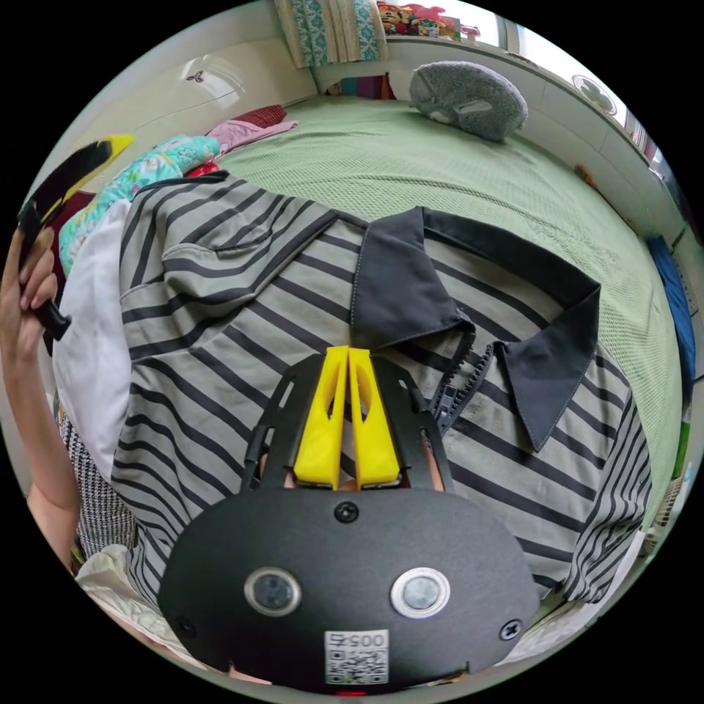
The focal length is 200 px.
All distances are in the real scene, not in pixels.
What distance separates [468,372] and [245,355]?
0.191 metres

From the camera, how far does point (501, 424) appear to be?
0.438ft

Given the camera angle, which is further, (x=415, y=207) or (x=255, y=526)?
(x=415, y=207)

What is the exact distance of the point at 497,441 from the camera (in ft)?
0.427

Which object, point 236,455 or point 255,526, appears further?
point 236,455

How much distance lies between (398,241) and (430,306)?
0.253 ft

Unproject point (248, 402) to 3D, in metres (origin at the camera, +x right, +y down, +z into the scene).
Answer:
(-0.092, 0.039, 0.162)

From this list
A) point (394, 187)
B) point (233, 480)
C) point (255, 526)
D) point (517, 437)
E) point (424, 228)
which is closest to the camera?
point (255, 526)

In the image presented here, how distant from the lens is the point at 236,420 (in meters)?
0.158

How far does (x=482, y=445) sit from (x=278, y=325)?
0.651 ft

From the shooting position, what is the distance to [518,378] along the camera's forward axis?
138 mm

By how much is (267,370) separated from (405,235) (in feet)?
0.594

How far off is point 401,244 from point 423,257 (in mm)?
25

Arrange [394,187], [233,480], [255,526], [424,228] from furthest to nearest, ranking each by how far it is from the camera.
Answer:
[394,187]
[424,228]
[233,480]
[255,526]

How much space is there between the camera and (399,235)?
17.6 centimetres

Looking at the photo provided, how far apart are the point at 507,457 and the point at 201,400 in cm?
27.0

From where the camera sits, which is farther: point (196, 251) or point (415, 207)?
point (415, 207)

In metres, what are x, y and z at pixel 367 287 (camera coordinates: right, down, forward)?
(0.012, -0.060, 0.170)

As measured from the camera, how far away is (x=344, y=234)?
0.192m

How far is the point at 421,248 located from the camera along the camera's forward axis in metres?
0.170

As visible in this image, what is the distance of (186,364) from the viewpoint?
15.2cm

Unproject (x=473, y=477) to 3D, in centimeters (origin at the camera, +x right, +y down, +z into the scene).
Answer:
(9.1, 9.2, 12.5)

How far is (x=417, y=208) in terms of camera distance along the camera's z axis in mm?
185
